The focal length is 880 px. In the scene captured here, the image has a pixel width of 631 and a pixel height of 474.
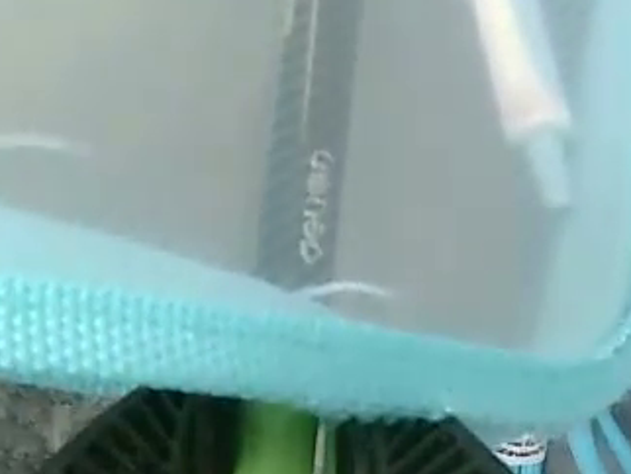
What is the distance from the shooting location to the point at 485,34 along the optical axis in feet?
0.534

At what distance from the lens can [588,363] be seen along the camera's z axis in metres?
0.132

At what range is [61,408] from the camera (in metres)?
0.217

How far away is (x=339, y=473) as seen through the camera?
119mm

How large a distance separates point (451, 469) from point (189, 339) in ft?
0.116

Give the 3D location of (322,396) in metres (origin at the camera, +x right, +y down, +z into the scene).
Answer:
(0.001, 0.019, 0.104)

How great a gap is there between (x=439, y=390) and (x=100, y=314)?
0.045m

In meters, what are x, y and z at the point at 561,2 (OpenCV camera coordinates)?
(0.046, -0.044, 0.164)

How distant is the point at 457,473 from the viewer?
104 mm

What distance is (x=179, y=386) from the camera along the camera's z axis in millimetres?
95

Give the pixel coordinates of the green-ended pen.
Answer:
(312, 104)

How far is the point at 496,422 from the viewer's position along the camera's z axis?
0.118 metres

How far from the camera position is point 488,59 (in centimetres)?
16.2
